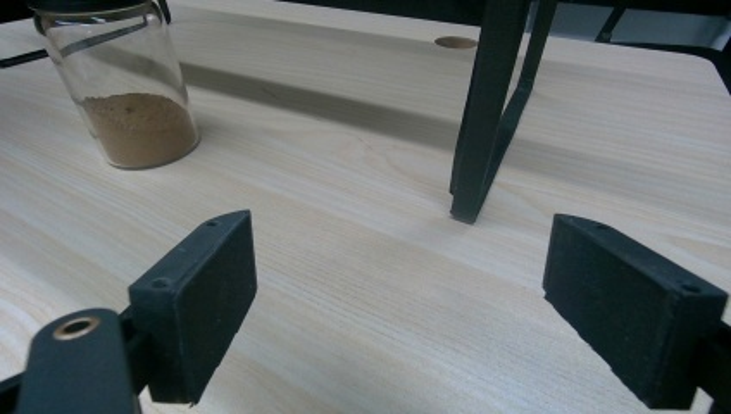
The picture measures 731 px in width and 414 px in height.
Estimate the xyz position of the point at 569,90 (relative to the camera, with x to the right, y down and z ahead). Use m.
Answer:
(0.237, -0.134, 0.430)

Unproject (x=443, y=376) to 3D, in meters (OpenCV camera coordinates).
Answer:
(0.036, 0.077, 0.168)

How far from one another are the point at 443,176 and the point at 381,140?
2.87 inches

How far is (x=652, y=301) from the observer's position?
0.07 metres

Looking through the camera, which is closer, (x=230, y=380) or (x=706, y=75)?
(x=230, y=380)

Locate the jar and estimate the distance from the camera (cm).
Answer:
(124,95), 26.5 cm

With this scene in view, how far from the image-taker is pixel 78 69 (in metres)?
0.25

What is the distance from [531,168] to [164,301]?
0.972ft

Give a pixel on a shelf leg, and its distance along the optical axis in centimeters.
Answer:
[481, 111], 19.8 centimeters

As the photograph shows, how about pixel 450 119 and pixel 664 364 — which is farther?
pixel 450 119

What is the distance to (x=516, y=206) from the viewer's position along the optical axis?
0.26 metres

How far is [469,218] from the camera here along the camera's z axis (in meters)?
0.24

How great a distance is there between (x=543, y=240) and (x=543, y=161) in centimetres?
9.9

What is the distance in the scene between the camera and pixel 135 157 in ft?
0.94

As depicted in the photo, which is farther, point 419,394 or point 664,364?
point 419,394

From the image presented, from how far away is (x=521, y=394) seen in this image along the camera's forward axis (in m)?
0.16

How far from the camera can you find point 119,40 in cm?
24.9

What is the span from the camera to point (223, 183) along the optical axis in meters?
0.28

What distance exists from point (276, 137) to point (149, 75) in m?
0.11
